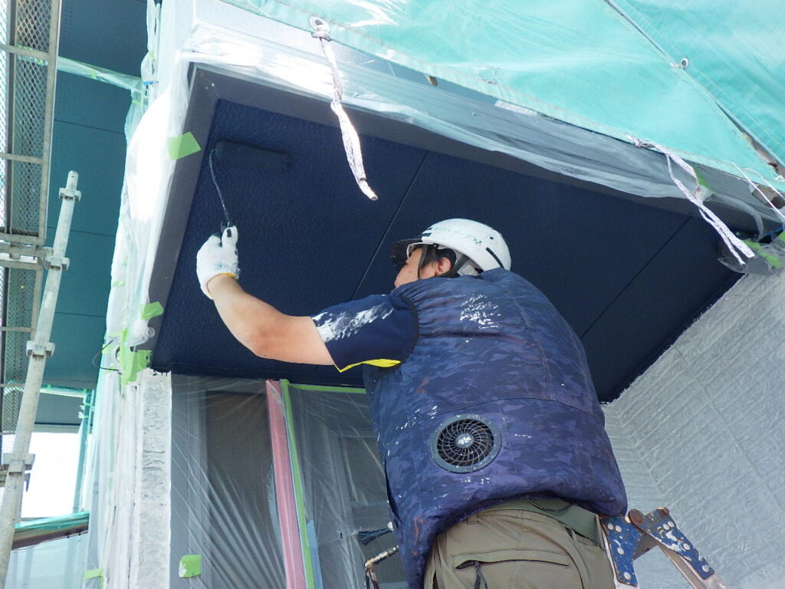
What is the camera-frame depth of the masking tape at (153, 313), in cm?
171.0
